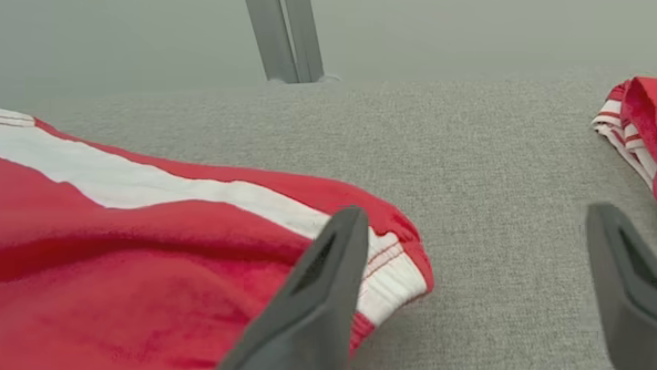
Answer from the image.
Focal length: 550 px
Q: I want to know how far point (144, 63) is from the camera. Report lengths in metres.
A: 0.752 metres.
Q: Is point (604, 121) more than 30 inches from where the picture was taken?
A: No.
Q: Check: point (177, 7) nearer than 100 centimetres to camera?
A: Yes.
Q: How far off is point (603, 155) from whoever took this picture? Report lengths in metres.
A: Approximately 0.271 metres.
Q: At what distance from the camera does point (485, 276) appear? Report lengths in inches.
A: Roughly 8.5 inches from the viewpoint.
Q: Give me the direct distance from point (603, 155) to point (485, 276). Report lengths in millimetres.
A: Straight line: 113 millimetres.
